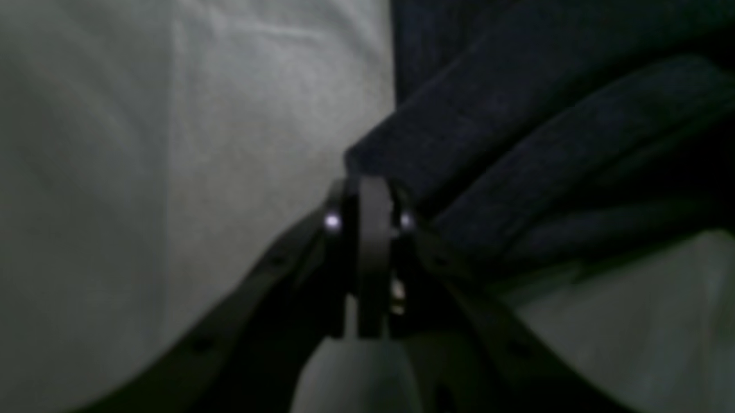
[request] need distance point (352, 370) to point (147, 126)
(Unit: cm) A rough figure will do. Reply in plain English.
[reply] 14 centimetres
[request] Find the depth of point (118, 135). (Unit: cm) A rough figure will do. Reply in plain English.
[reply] The camera is 17 centimetres from point (118, 135).
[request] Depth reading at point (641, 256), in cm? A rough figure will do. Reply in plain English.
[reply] The depth is 15 centimetres.
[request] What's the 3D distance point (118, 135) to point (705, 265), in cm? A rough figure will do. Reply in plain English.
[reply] Straight line: 25 centimetres.
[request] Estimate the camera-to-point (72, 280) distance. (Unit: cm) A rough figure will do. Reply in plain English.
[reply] Depth: 16 centimetres.
